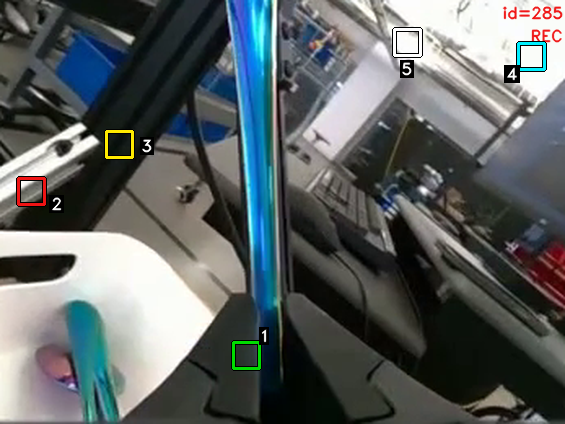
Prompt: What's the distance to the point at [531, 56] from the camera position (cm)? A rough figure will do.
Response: 377 centimeters

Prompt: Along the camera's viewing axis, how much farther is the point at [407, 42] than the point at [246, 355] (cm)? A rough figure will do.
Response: 381 centimeters

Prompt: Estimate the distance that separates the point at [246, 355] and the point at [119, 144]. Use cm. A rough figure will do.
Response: 22 centimeters

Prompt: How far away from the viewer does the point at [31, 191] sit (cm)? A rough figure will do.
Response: 26 centimeters

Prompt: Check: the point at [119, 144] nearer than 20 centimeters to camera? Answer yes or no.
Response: no

